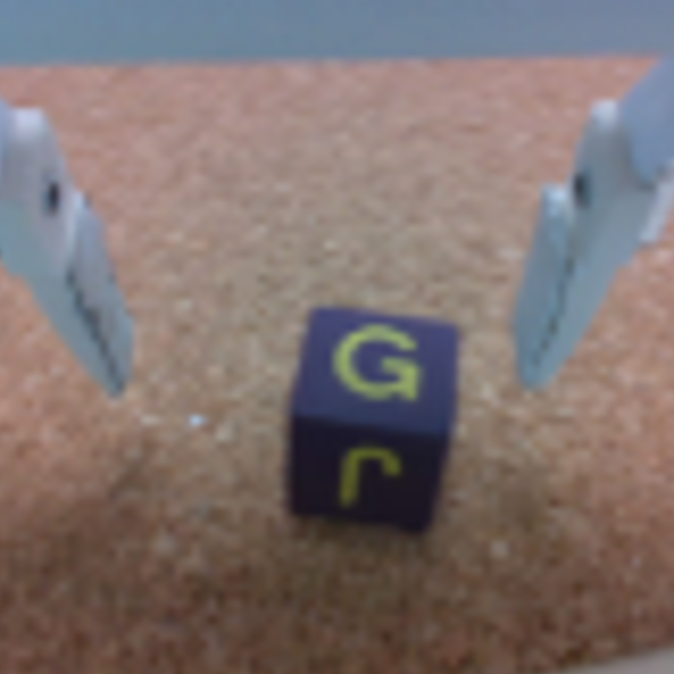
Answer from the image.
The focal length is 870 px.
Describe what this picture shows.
A dark purple-blue cube with yellow letters sits on a speckled brown surface between two pale gripper fingers.

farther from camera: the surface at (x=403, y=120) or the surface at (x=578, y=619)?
My answer is the surface at (x=403, y=120).

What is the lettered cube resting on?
The cube is resting on a speckled brown surface that looks like cork.

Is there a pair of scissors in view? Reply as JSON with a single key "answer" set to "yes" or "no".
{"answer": "no"}

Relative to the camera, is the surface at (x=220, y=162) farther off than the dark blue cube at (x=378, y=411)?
yep

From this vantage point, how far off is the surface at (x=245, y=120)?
I'd say 0.320 m.

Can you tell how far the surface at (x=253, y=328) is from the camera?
Looks like 0.244 m.

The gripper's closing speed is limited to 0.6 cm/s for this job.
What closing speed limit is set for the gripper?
The gripper's closing speed limit is 0.6 cm/s.

